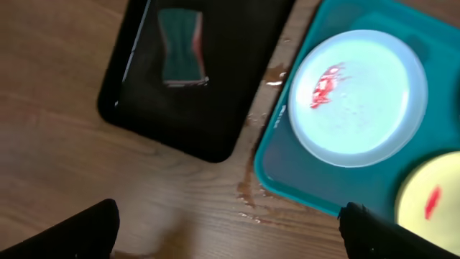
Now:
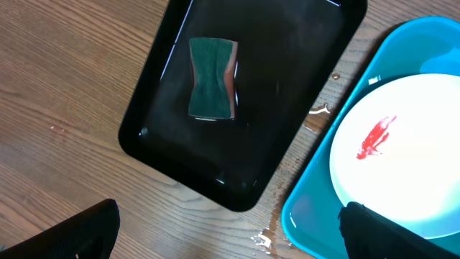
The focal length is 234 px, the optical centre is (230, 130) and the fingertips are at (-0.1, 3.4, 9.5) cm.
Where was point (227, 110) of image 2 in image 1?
[198, 73]
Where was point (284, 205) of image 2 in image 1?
[256, 155]
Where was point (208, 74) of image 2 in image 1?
[178, 43]
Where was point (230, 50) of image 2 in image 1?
[196, 19]
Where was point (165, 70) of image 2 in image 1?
[136, 44]
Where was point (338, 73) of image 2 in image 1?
[287, 37]
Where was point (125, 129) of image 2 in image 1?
[102, 100]
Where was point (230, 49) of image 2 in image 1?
[196, 18]
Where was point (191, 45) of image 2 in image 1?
[160, 16]
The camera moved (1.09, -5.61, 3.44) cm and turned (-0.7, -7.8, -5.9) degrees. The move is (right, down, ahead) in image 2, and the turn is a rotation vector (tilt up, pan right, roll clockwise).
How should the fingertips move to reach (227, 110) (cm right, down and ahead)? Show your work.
In image 1: (198, 73)
Lens distortion: small
Without the rotation = (198, 73) rotated by (0.7, 7.8, 5.9) degrees = (236, 69)
Disparity in y = 69 - 110 = -41 px
Pixels from centre = 69 - 130 = -61 px
Depth = (focal length * move down - pixels from centre * move ahead) / disparity = (234 * (-5.61) - (-61) * 3.44) / (-41) = (-1312.74 - (-209.84)) / (-41) = -1102.9 / (-41) = 26.9 cm
Right of the camera = (x - centre x) * depth / focal length = (227 - 230) * 26.9 / 234 = -0.3 cm
Down from the camera = (y - centre y) * depth / focal length = (110 - 130) * 26.9 / 234 = -2.3 cm
Offset = (right, down, depth) - fingertips = (-0.3, -2.3, 26.9) - (-0.1, 3.4, 9.5) = (-0.2, -5.7, 17.4) cm
Is that point where the fingertips would close? no
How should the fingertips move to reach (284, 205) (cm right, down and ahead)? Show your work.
In image 1: (256, 155)
Lens distortion: small
Without the rotation = (256, 155) rotated by (0.7, 7.8, 5.9) degrees = (286, 157)
Disparity in y = 157 - 205 = -48 px
Pixels from centre = 157 - 130 = 27 px
Depth = (focal length * move down - pixels from centre * move ahead) / disparity = (234 * (-5.61) - 27 * 3.44) / (-48) = (-1312.74 - 92.88) / (-48) = -1405.62 / (-48) = 29.3 cm
Right of the camera = (x - centre x) * depth / focal length = (284 - 230) * 29.3 / 234 = 6.8 cm
Down from the camera = (y - centre y) * depth / focal length = (205 - 130) * 29.3 / 234 = 9.4 cm
Offset = (right, down, depth) - fingertips = (6.8, 9.4, 29.3) - (-0.1, 3.4, 9.5) = (6.9, 6.0, 19.8) cm
Is that point where the fingertips would close? no
